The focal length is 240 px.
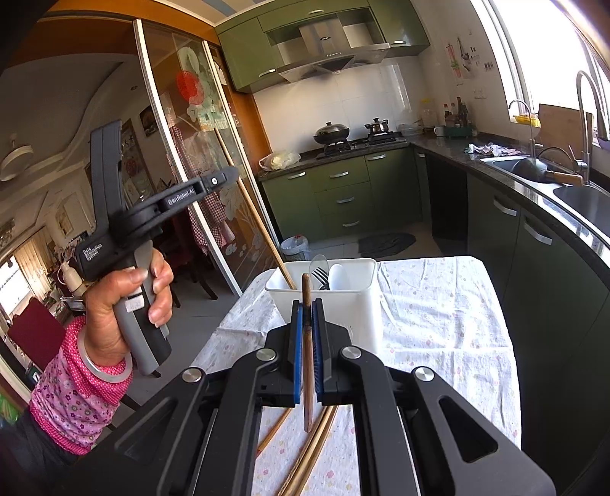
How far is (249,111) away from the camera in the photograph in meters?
1.949

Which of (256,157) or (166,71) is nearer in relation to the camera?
(166,71)

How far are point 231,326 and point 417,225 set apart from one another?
1.912 m

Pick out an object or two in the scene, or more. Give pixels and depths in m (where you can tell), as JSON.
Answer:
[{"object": "caddy", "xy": [354, 301], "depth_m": 0.258}, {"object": "white spoon", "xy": [337, 276], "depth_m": 0.305}, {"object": "floral tablecloth", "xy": [438, 324], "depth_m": 0.337}, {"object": "glass sliding door", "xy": [198, 171]}]

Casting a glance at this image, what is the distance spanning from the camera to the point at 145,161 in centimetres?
254.1

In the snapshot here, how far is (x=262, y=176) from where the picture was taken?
187.3 centimetres

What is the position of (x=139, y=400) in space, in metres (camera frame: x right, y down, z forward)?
(-1.121, 1.019, 1.072)

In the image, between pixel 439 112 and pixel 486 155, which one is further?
pixel 439 112

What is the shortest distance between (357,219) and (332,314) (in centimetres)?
177.2

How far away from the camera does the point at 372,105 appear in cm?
187.4

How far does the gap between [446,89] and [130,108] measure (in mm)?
3663

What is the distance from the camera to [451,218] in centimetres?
113.7

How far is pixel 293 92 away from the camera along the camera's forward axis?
1.918 meters

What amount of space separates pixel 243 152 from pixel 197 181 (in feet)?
5.717

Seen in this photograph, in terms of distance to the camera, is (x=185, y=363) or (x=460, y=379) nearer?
(x=460, y=379)

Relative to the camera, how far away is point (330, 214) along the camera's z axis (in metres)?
1.977

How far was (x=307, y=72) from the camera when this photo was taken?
5.379ft

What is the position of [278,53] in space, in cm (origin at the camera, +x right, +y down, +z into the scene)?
(-22.5, -181.3, 156.9)
